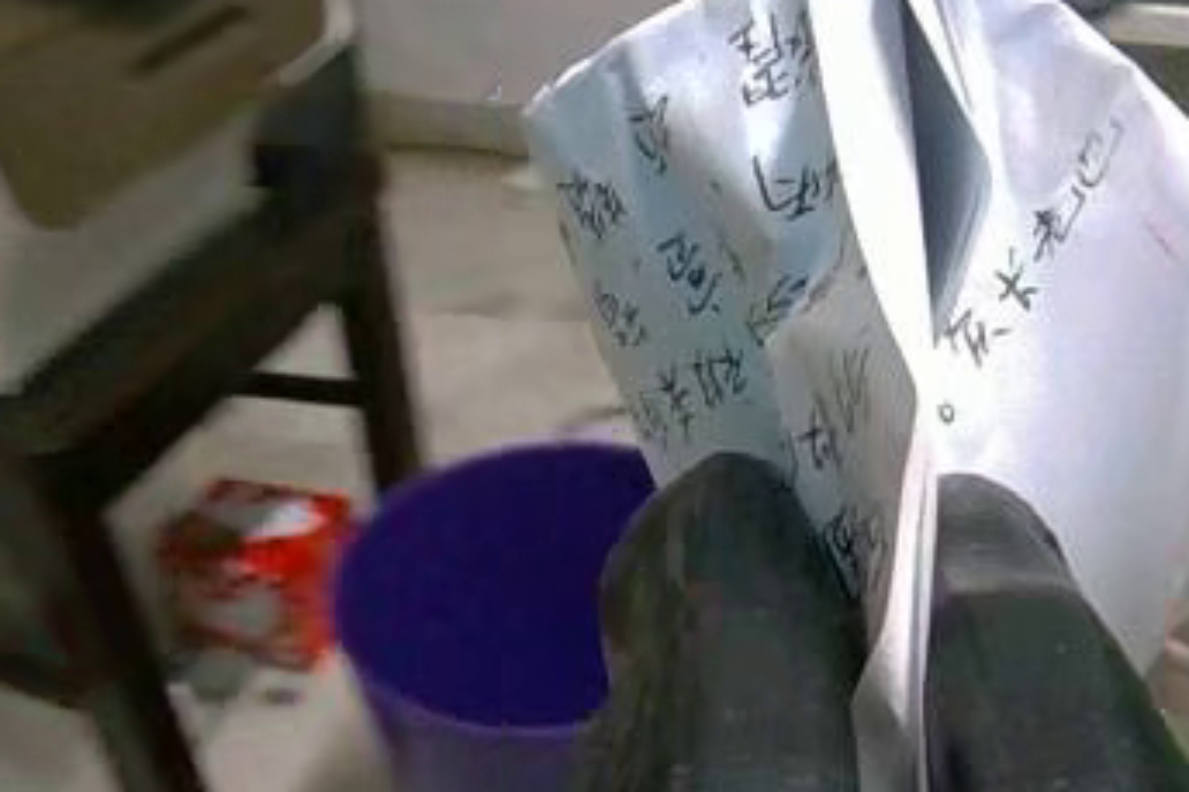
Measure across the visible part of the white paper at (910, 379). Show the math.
Real size: about 5.8 cm
Edges: (617, 41), (1150, 655)
Size in the image = sqrt((1150 - 617)^2 + (655 - 41)^2) = 813 px
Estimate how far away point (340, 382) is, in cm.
109.7
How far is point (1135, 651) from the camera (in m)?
0.10
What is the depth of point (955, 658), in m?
0.07
